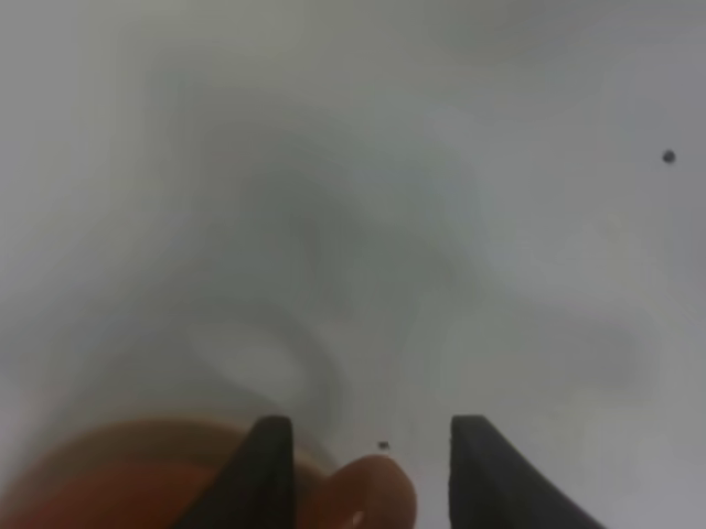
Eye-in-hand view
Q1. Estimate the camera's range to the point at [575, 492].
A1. Approximately 16.7 cm.

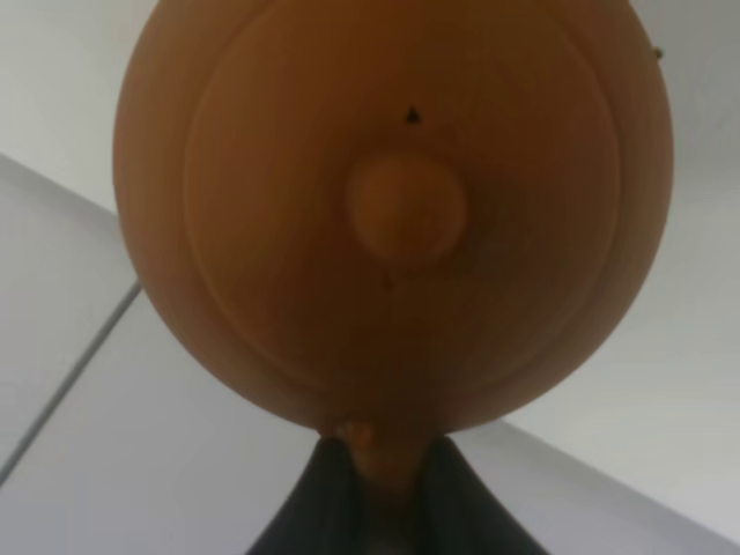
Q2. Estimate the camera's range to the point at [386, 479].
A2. Approximately 10.3 cm.

